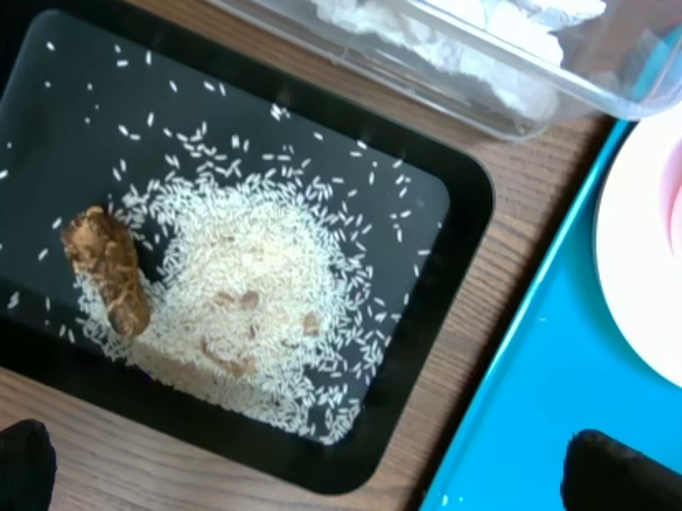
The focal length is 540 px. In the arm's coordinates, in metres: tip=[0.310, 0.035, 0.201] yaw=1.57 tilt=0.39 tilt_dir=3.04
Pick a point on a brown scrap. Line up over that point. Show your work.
Brown scrap: at (96, 236)
Spot straight below the gripper: (294, 297)
Error right in the picture ≈ -0.101 m
Error up in the picture ≈ 0.034 m
Picture right, in the arm's axes = (cos(yaw), sin(yaw)) = (cos(1.57), sin(1.57)) = (0.001, 1.000)
Picture up, in the arm's axes = (-sin(yaw), cos(yaw)) = (-1.000, 0.001)
Move = error right × picture right + error up × picture up = -0.101 × (0.001, 1.000) + 0.034 × (-1.000, 0.001) = (-0.034, -0.101) m
Goal = tip + move = (0.310, 0.035) + (-0.034, -0.101) = (0.276, -0.066) m
Distance to move = √((-0.034)² + (-0.101)²) = 0.107 m
Lined up already (within 0.02 m)? 0.107 ≥ 0.02, so no
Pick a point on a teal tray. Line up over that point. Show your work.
Teal tray: at (570, 383)
Spot straight below the gripper: (294, 297)
Error right in the picture ≈ 0.160 m
Error up in the picture ≈ -0.050 m
Picture right, in the arm's axes = (cos(yaw), sin(yaw)) = (cos(1.57), sin(1.57)) = (0.001, 1.000)
Picture up, in the arm's axes = (-sin(yaw), cos(yaw)) = (-1.000, 0.001)
Move = error right × picture right + error up × picture up = 0.160 × (0.001, 1.000) + (-0.050) × (-1.000, 0.001) = (0.050, 0.160) m
Goal = tip + move = (0.310, 0.035) + (0.050, 0.160) = (0.360, 0.195) m
Distance to move = √(0.050² + 0.160²) = 0.168 m
Lined up already (within 0.02 m)? 0.168 ≥ 0.02, so no
